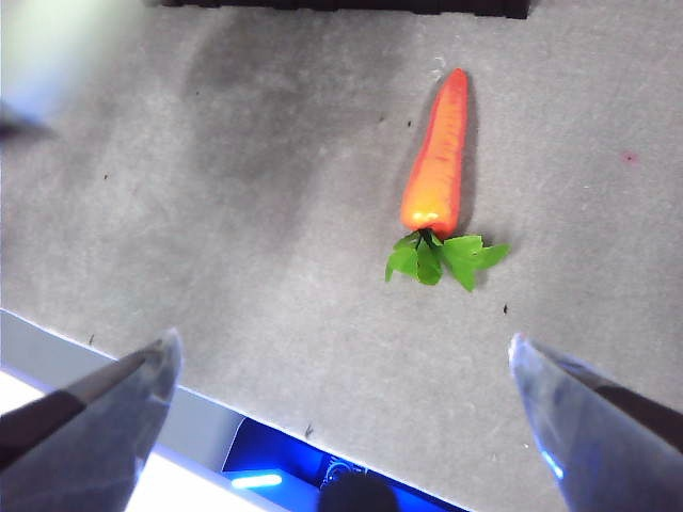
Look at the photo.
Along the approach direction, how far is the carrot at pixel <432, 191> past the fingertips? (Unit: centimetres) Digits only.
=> 20.7
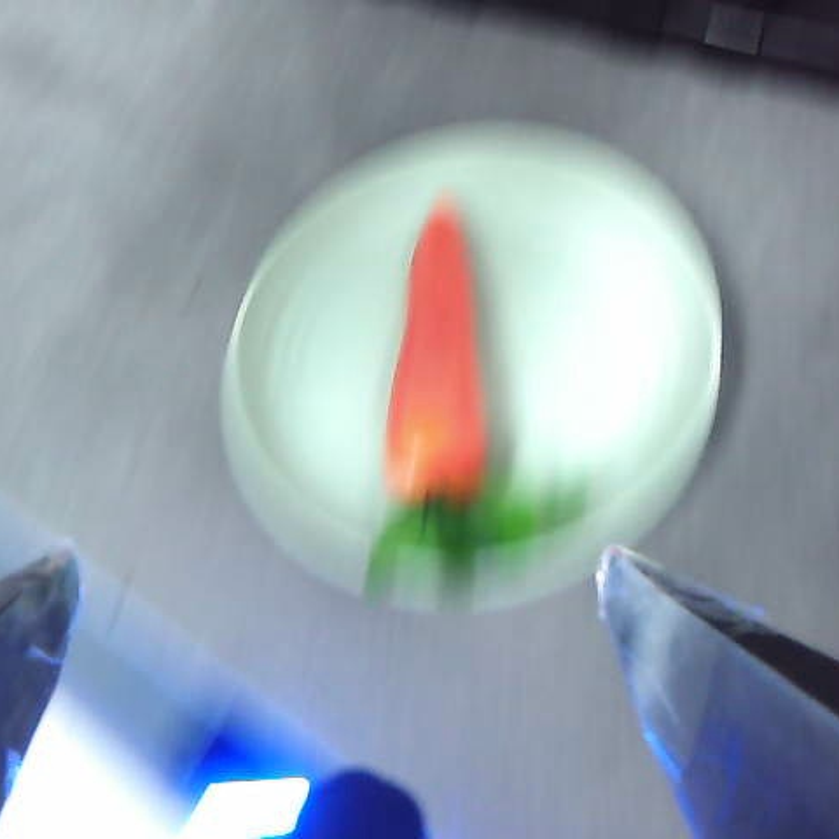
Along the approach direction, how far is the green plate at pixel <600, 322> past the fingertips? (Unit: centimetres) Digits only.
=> 20.0
